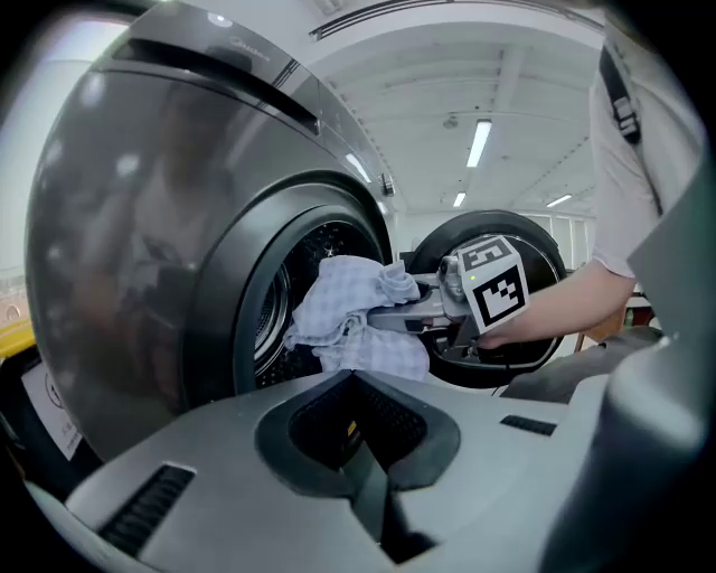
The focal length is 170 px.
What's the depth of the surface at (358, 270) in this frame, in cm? 21.0 cm.
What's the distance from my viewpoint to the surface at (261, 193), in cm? 10.7 cm.
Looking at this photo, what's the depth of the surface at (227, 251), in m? 0.093 m.
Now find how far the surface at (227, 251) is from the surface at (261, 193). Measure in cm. 5.0 cm.
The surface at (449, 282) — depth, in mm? 189 mm.
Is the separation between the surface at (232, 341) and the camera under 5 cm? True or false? False.
